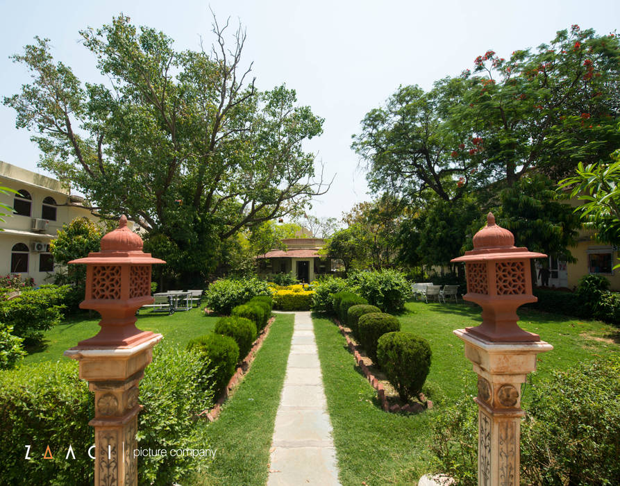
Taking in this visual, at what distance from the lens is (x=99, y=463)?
7.15 feet

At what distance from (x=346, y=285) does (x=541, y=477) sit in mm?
10540

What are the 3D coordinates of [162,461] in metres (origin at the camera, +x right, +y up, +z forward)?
(-1.35, -2.01, 2.71)

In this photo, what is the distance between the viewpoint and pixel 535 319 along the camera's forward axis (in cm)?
1095

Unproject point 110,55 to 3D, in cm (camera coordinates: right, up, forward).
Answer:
(-1037, 974, 1527)

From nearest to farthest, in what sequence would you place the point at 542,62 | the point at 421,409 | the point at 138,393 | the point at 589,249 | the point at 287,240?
the point at 138,393 < the point at 421,409 < the point at 542,62 < the point at 589,249 < the point at 287,240

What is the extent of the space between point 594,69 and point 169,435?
18654 mm

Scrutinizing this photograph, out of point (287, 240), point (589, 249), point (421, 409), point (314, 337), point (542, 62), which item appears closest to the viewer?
point (421, 409)

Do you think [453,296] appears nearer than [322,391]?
No

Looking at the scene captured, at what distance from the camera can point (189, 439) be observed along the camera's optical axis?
2.86 metres

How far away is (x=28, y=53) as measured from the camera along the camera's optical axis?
53.3 feet

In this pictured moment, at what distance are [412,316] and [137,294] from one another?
10.6 meters

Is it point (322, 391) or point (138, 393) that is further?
point (322, 391)

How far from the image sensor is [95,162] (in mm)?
19391

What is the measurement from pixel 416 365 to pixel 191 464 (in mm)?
3291

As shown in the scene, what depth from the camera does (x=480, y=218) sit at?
15.4 m

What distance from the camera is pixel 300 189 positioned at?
20.7 metres

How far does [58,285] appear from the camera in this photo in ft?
43.4

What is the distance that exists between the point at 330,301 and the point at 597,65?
600 inches

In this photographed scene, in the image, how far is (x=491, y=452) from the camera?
7.01 ft

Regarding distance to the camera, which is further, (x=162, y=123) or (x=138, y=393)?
(x=162, y=123)

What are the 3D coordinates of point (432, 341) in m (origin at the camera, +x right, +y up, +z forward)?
(3.35, -2.67, 8.02)

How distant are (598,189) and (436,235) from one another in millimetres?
15041
